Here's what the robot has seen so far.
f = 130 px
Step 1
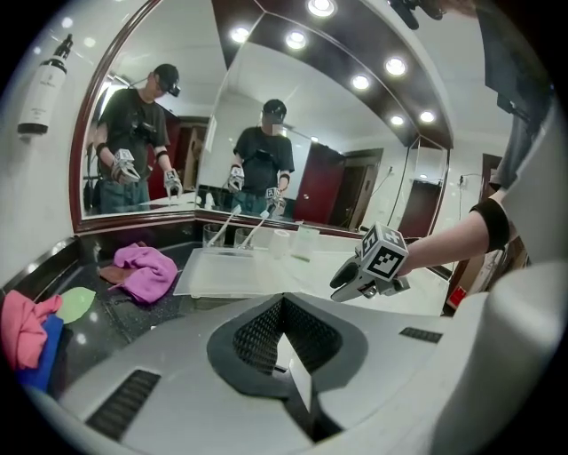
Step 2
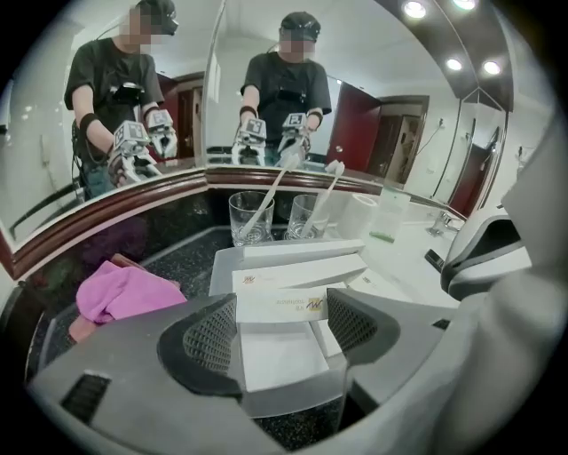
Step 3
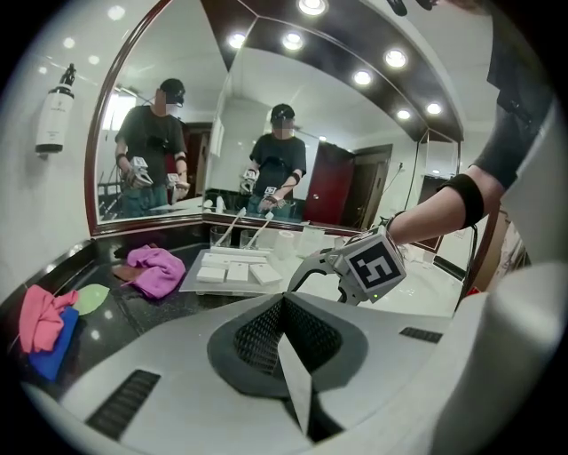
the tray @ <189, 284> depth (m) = 0.26
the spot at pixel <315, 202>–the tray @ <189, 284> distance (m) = 2.05
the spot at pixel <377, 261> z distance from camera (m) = 0.14
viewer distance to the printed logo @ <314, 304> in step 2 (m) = 0.11
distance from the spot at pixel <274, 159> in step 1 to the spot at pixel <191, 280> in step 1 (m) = 1.07
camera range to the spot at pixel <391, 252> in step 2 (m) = 0.29
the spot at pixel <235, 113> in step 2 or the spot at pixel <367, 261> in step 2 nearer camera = spot at pixel <367, 261> in step 2
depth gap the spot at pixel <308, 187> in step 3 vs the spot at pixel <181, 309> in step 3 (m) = 1.82
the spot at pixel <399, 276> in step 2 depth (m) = 0.23
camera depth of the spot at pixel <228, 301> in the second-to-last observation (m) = 0.10
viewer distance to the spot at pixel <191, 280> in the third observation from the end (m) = 0.26
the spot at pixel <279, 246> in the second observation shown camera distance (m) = 0.17
